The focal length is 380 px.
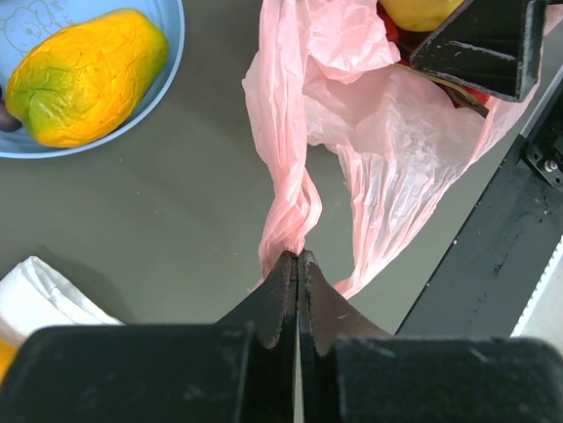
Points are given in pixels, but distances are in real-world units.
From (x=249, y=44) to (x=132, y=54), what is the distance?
11.4cm

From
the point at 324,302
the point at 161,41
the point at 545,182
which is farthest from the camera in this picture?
the point at 545,182

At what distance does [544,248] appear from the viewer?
411 mm

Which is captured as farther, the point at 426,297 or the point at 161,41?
the point at 426,297

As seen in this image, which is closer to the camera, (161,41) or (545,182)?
(161,41)

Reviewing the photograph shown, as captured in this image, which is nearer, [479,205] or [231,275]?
[231,275]

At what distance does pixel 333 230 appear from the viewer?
13.38 inches

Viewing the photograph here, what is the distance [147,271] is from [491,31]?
273 mm

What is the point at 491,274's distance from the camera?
0.39 metres

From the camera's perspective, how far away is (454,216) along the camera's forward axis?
38.2 cm

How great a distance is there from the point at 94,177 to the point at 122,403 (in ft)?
0.93

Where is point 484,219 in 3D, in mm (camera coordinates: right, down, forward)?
(213, 8, 391)

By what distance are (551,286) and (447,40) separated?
0.34 m

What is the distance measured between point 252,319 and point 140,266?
0.23 m

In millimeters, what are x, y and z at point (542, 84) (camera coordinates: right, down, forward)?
(304, -148, 428)

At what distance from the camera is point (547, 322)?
0.41 metres

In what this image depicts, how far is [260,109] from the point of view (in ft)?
0.47

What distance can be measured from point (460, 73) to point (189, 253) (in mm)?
228

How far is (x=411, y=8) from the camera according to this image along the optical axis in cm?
25.7

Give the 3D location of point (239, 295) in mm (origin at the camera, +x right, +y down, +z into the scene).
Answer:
(-34, 68, 312)

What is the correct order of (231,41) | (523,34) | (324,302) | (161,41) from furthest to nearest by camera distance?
1. (231,41)
2. (161,41)
3. (523,34)
4. (324,302)

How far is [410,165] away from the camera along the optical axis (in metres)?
0.19

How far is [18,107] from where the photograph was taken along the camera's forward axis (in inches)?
8.79
